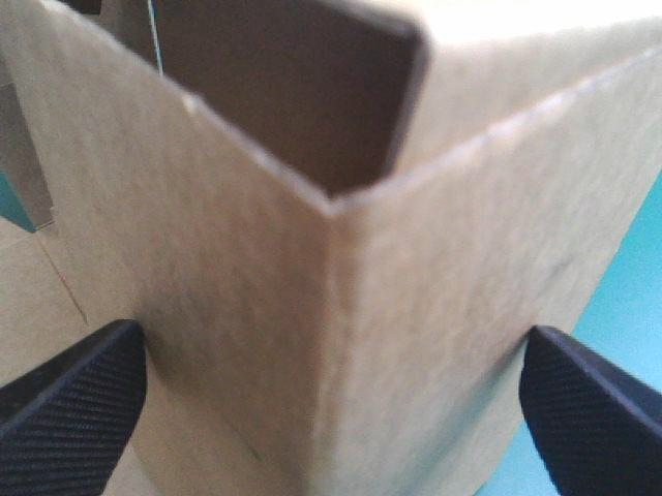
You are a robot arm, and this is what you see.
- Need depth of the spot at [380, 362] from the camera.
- I'd say 2.9 inches.
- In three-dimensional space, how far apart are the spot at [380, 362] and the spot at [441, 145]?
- Roughly 1.3 inches in a straight line.
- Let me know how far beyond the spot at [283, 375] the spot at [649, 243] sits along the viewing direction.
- Depth difference is 8.6 inches.
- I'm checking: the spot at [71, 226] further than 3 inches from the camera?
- Yes
